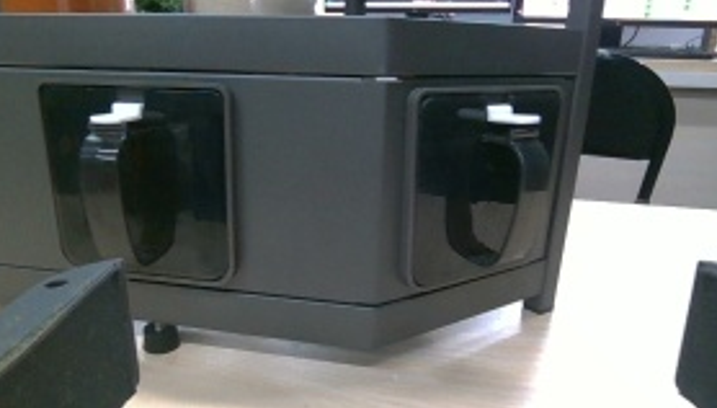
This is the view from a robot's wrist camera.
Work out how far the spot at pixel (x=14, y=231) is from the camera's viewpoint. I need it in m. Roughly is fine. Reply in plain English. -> Looks like 0.27 m.
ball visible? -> No.
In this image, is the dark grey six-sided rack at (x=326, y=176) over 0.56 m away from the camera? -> No.
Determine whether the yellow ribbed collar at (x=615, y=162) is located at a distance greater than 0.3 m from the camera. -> I can't see the yellow ribbed collar here.
